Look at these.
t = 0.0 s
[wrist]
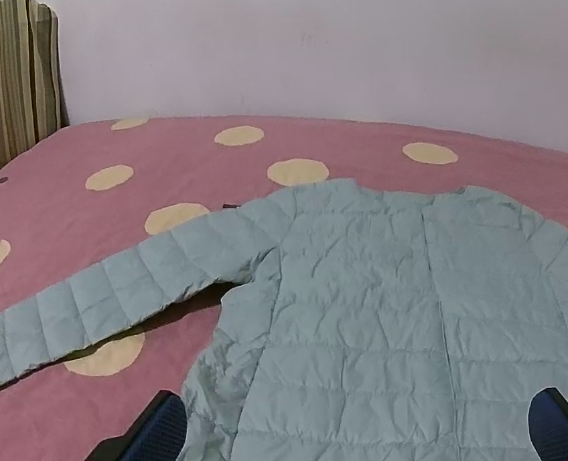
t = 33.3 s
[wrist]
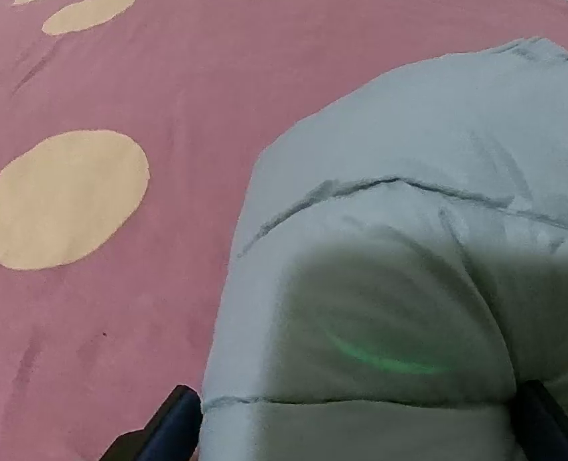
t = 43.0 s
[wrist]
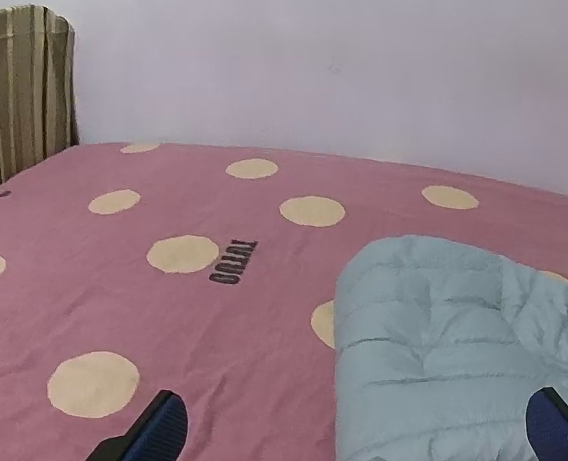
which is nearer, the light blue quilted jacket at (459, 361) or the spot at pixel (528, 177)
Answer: Of the two, the light blue quilted jacket at (459, 361) and the spot at pixel (528, 177), the one nearest the camera is the light blue quilted jacket at (459, 361).
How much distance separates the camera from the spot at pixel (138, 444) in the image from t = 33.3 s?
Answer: Relative to the camera, the spot at pixel (138, 444) in the image from t = 33.3 s sits at a depth of 82 millimeters.
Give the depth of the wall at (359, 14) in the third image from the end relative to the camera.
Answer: The scene depth at the wall at (359, 14) in the third image from the end is 830 millimeters.
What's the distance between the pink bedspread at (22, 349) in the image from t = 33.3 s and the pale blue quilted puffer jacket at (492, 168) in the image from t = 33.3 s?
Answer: The straight-line distance between the pink bedspread at (22, 349) in the image from t = 33.3 s and the pale blue quilted puffer jacket at (492, 168) in the image from t = 33.3 s is 160 millimeters.
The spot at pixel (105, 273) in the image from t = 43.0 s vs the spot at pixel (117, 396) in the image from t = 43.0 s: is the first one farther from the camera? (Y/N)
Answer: Y
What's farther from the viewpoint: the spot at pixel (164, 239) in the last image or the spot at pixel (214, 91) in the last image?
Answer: Of the spot at pixel (164, 239) in the last image and the spot at pixel (214, 91) in the last image, the one sitting further away is the spot at pixel (214, 91) in the last image.
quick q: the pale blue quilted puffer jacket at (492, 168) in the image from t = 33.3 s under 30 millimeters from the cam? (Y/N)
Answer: N
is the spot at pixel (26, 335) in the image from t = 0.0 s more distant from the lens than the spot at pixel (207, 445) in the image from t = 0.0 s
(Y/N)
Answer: Y
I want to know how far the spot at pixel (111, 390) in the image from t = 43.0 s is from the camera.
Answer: The spot at pixel (111, 390) in the image from t = 43.0 s has a depth from the camera of 362 millimeters.
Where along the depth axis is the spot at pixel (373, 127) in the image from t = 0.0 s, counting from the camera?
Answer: From where the picture was taken, the spot at pixel (373, 127) in the image from t = 0.0 s is about 917 millimeters away.
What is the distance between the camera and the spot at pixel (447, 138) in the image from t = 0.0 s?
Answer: The depth of the spot at pixel (447, 138) in the image from t = 0.0 s is 852 millimeters.
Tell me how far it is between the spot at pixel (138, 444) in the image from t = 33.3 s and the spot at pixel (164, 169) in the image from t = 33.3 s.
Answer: The vector from the spot at pixel (138, 444) in the image from t = 33.3 s to the spot at pixel (164, 169) in the image from t = 33.3 s has a length of 128 millimeters.
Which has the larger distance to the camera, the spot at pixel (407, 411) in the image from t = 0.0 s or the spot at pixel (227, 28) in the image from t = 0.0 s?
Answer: Of the spot at pixel (407, 411) in the image from t = 0.0 s and the spot at pixel (227, 28) in the image from t = 0.0 s, the one sitting further away is the spot at pixel (227, 28) in the image from t = 0.0 s.
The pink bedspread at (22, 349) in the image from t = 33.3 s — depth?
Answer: The z-distance from the camera to the pink bedspread at (22, 349) in the image from t = 33.3 s is 126 millimeters.
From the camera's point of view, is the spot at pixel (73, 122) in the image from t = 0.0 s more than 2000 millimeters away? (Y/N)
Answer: N
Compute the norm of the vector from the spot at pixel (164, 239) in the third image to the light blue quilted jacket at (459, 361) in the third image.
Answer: Between the spot at pixel (164, 239) in the third image and the light blue quilted jacket at (459, 361) in the third image, the distance is 473 millimeters.
